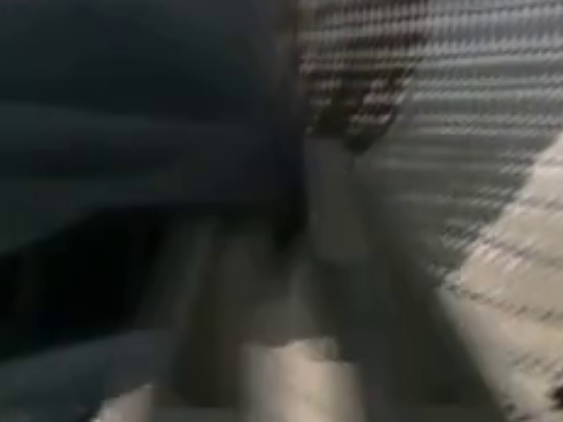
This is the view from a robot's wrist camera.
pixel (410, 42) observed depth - 631 mm
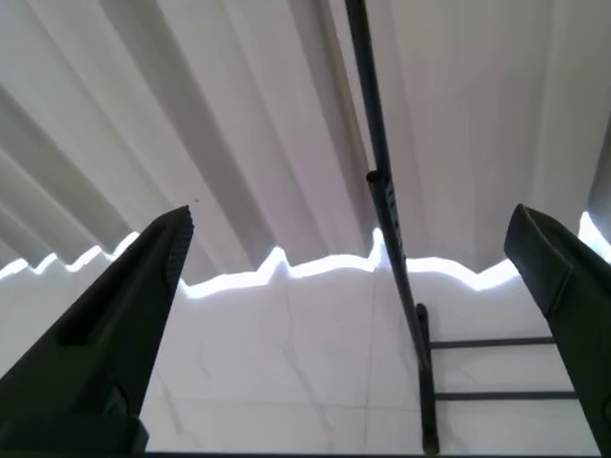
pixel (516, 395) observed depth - 969 mm
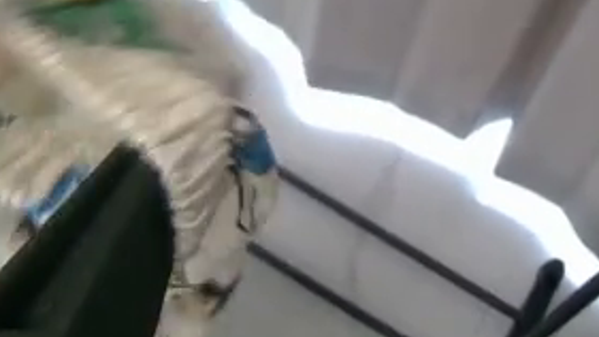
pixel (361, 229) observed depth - 1164 mm
